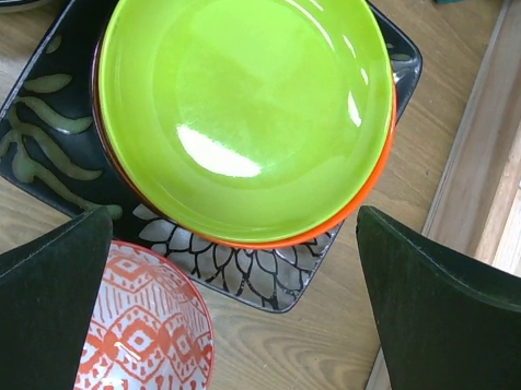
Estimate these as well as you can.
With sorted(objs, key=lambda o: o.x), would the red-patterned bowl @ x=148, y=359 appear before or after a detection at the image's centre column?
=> Before.
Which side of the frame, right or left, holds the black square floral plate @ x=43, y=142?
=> Left.
